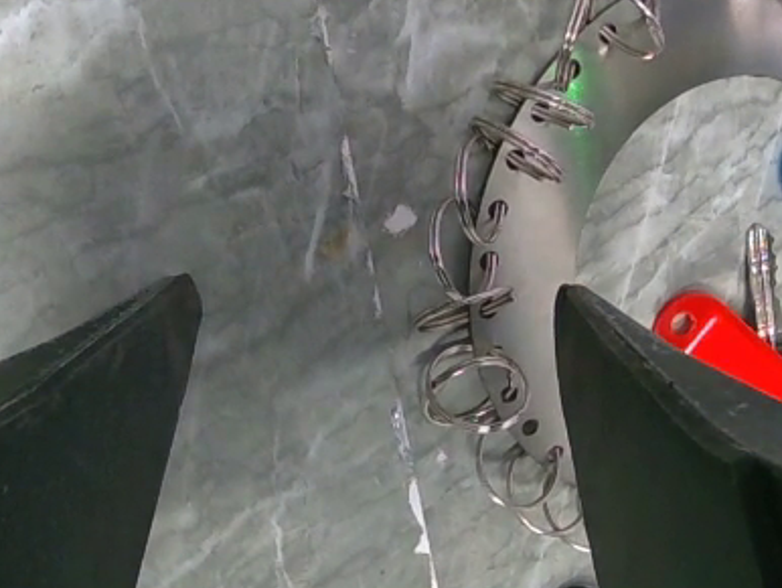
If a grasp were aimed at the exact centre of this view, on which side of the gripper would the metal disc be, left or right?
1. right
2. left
1
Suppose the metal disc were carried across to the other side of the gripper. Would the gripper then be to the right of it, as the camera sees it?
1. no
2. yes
2
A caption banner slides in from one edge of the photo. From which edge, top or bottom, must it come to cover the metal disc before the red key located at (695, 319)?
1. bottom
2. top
2
